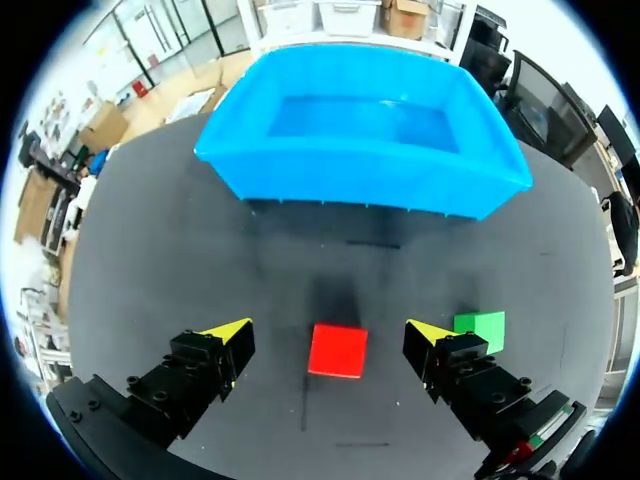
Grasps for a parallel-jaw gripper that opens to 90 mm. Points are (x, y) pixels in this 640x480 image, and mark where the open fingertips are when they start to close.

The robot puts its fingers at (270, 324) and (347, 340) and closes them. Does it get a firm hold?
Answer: No

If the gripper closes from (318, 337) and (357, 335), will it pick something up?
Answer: No

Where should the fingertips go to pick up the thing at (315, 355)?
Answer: [[297, 339], [376, 350]]

